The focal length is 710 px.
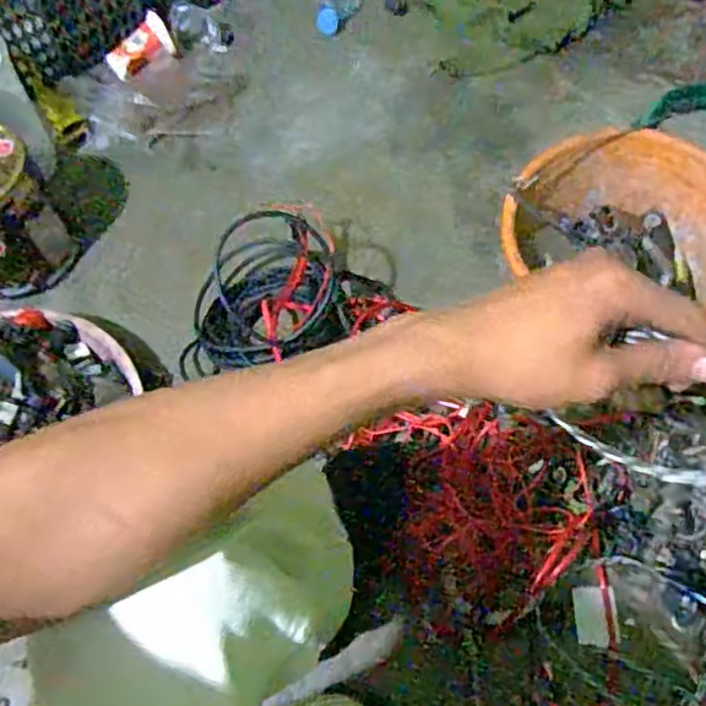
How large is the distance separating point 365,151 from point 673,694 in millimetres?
837

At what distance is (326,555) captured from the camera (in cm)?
59.1

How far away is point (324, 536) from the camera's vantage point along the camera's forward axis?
1.943 ft

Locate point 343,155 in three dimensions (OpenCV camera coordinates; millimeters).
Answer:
(-13, -297, 1115)

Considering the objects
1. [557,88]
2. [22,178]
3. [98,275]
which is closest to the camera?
[22,178]

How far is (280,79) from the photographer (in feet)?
3.771

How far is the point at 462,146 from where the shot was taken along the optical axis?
1.104 m

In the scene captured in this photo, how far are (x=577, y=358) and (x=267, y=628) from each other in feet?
0.593

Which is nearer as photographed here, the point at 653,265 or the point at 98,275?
the point at 653,265

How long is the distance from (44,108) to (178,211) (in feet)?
0.746

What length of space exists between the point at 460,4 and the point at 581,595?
0.899m

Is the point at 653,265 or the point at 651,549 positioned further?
the point at 653,265

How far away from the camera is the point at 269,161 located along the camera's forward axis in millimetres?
1111

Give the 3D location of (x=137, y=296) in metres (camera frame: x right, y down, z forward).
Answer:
(-0.311, -0.080, 1.047)

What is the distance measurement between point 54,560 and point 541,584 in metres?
0.562

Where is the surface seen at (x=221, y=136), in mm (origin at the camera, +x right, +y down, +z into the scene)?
(-196, -319, 1105)

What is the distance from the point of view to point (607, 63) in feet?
3.594

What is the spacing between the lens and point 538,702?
636 mm

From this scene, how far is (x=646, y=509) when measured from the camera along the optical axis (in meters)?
0.717

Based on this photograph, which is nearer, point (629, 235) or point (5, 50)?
point (629, 235)

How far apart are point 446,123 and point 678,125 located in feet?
1.083

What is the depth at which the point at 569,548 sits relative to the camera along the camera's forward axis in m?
0.715

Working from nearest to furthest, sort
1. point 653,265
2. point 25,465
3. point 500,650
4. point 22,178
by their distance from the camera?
point 25,465 → point 500,650 → point 653,265 → point 22,178
